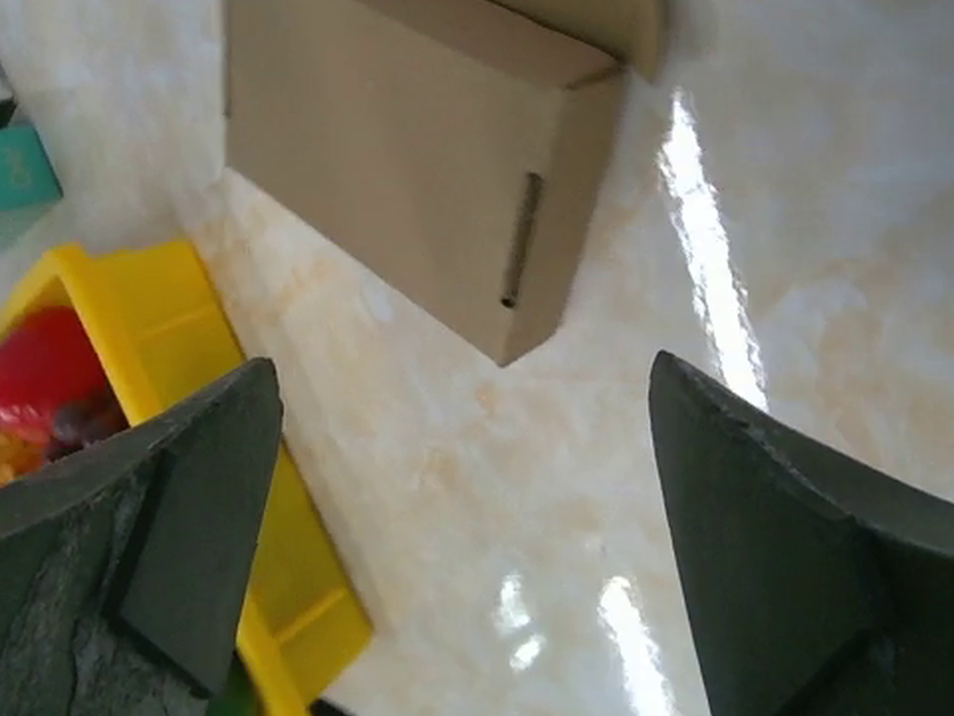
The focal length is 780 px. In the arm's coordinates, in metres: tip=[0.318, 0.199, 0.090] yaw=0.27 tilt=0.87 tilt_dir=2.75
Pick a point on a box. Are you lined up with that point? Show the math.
Box: pixel (417, 104)
Going straight down, the gripper lands at: (665, 267)
Error right in the picture: about -0.056 m
Error up in the picture: about 0.038 m
Picture right, in the arm's axes = (cos(yaw), sin(yaw)) = (cos(0.27), sin(0.27)) = (0.964, 0.267)
Picture up, in the arm's axes = (-sin(yaw), cos(yaw)) = (-0.267, 0.964)
Move = error right * picture right + error up * picture up = -0.056 * (0.964, 0.267) + 0.038 * (-0.267, 0.964) = (-0.064, 0.022) m
New position = tip + move = (0.318, 0.199) + (-0.064, 0.022) = (0.254, 0.221) m
Length of the move = sqrt((-0.064)^2 + 0.022^2) = 0.068 m
Lined up (within 0.02 m)? 0.068 >= 0.02, so no
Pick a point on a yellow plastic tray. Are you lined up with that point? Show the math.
Yellow plastic tray: pixel (149, 308)
Going straight down, the gripper lands at: (665, 267)
Error right in the picture: about -0.228 m
Error up in the picture: about -0.074 m
Picture right, in the arm's axes = (cos(yaw), sin(yaw)) = (cos(0.27), sin(0.27)) = (0.964, 0.267)
Picture up, in the arm's axes = (-sin(yaw), cos(yaw)) = (-0.267, 0.964)
Move = error right * picture right + error up * picture up = -0.228 * (0.964, 0.267) + (-0.074) * (-0.267, 0.964) = (-0.200, -0.132) m
New position = tip + move = (0.318, 0.199) + (-0.200, -0.132) = (0.118, 0.067) m
Length of the move = sqrt((-0.200)^2 + (-0.132)^2) = 0.240 m
Lined up (within 0.02 m)? 0.240 >= 0.02, so no
